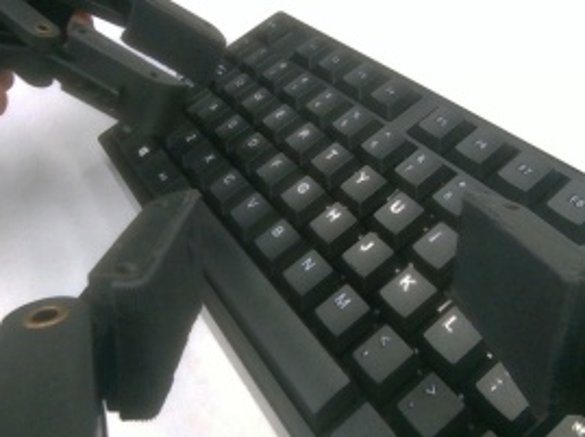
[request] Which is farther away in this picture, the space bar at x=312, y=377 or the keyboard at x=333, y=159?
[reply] keyboard
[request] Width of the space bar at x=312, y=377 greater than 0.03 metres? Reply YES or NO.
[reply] NO.
